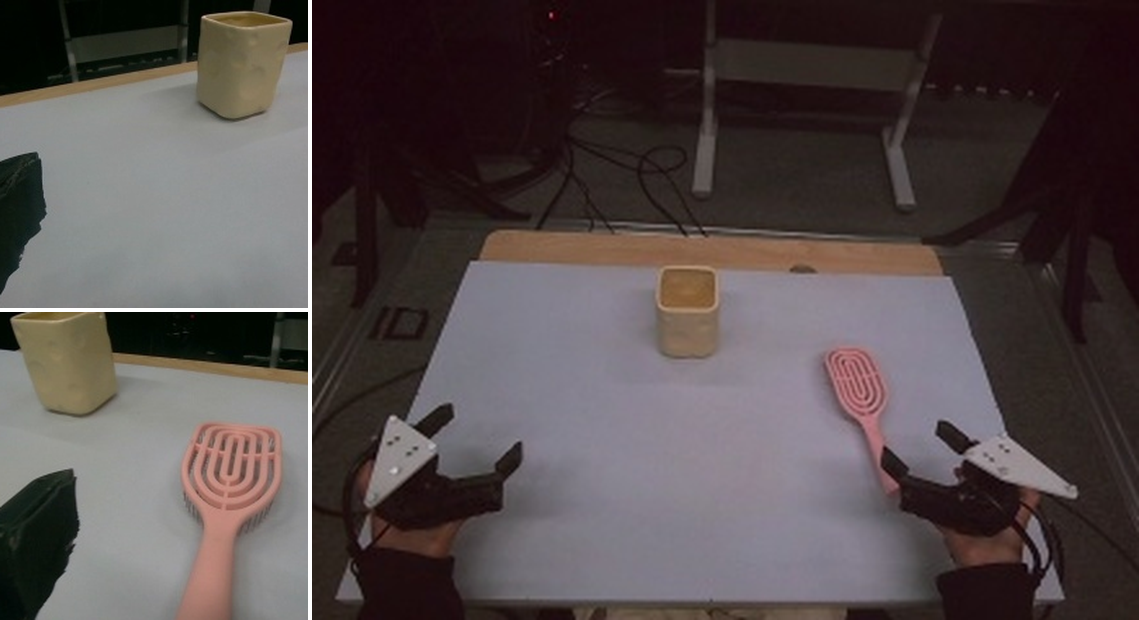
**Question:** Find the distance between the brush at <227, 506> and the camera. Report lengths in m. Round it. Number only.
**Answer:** 0.21

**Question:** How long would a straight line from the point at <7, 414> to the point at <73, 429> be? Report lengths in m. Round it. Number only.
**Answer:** 0.11

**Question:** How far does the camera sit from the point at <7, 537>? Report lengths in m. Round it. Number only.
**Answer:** 0.06

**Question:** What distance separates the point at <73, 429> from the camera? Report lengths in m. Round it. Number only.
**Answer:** 0.36

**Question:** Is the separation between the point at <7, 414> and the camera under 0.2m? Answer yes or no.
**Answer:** no

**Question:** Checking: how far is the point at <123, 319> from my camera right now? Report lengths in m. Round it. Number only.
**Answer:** 1.63

